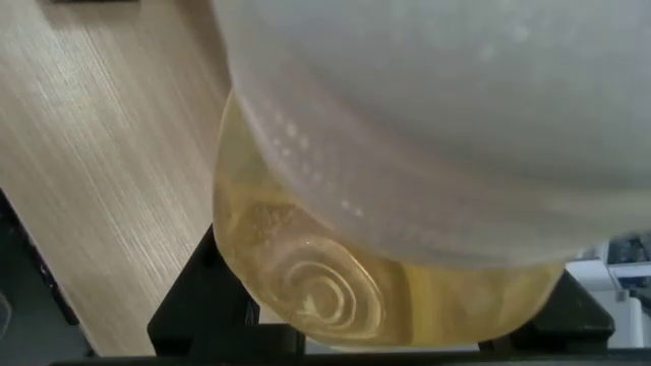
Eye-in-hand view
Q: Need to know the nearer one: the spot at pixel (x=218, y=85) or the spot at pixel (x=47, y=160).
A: the spot at pixel (x=47, y=160)
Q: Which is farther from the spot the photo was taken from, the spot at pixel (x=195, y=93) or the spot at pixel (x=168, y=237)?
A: the spot at pixel (x=195, y=93)
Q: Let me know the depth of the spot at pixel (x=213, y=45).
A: around 20.1 inches
